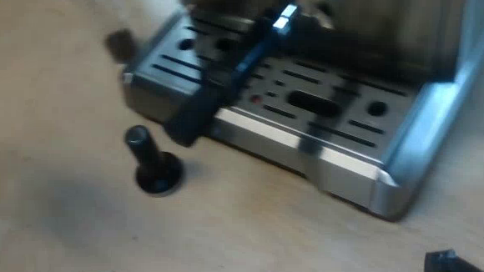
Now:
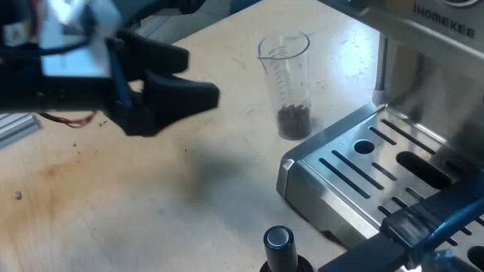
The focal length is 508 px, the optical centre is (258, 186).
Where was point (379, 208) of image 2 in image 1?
hidden
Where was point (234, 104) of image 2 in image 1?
[62, 49]
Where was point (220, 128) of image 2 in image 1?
[56, 74]
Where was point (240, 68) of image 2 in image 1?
[56, 15]
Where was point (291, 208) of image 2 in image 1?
[144, 117]
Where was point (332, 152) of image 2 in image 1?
[161, 56]
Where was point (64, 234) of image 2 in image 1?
out of view
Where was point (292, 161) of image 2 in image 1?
[130, 74]
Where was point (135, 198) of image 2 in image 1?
out of view
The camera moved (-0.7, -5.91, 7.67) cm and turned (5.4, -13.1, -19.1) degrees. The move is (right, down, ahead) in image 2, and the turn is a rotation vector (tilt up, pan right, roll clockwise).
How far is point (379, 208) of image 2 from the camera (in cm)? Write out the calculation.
In image 1: hidden, so can't triangulate
Depth: about 43.0 cm
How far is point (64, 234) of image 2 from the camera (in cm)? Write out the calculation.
In image 1: out of view, so can't triangulate
Depth: about 53.8 cm
